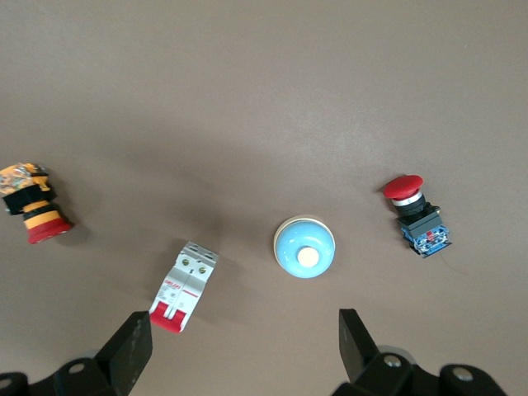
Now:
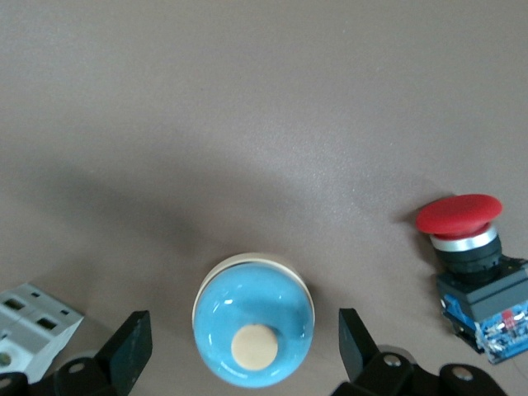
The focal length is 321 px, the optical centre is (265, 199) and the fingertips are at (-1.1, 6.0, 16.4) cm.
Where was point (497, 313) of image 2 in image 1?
[424, 233]
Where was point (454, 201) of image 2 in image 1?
[403, 179]
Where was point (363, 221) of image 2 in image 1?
[356, 193]
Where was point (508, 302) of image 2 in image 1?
[429, 227]
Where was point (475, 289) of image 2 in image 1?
[412, 223]
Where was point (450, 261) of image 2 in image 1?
[400, 211]
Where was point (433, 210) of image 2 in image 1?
[391, 186]
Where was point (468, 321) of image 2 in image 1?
[411, 239]
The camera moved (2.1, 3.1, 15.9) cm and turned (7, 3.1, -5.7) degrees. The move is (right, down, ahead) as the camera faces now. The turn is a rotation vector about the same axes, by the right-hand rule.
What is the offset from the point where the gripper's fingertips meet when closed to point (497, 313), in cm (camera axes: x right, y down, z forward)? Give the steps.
Same point in image 1: (424, 233)
Lens distortion: small
With the camera's turn undone = (424, 233) rotated by (-7, -3.1, 5.7) degrees = (400, 287)
Disparity in x = 400 - 497 = -97 px
Pixels from centre = 400 - 265 = 135 px
Depth = (focal length * move right - pixels from centre * move ahead) / disparity = (321 * 2.1 - 135 * 15.9) / (-97) = (674.1 - 2146.5) / (-97) = -1472.4 / (-97) = 15.2 cm
Right of the camera ~ 11.1 cm
Down from the camera ~ 5.6 cm
Offset = (right, down, depth) - fingertips = (11.1, 5.6, 15.2) - (-1.1, 6.0, 16.4) = (12.2, -0.4, -1.2) cm
Would the fingertips close on that exact spot? no
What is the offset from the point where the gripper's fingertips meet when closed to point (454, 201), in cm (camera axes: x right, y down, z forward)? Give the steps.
Same point in image 1: (403, 179)
Lens distortion: small
With the camera's turn undone = (403, 179) rotated by (-7, -3.1, 5.7) degrees = (383, 231)
Disparity in x = 383 - 454 = -71 px
Pixels from centre = 383 - 265 = 118 px
Depth = (focal length * move right - pixels from centre * move ahead) / disparity = (321 * 2.1 - 118 * 15.9) / (-71) = (674.1 - 1876.2) / (-71) = -1202.1 / (-71) = 16.9 cm
Right of the camera = (x - centre x) * depth / focal length = (454 - 265) * 16.9 / 321 = 10.0 cm
Down from the camera = (y - centre y) * depth / focal length = (201 - 199) * 16.9 / 321 = 0.1 cm
Offset = (right, down, depth) - fingertips = (10.0, 0.1, 16.9) - (-1.1, 6.0, 16.4) = (11.1, -5.9, 0.5) cm
Would the fingertips close on that exact spot? no
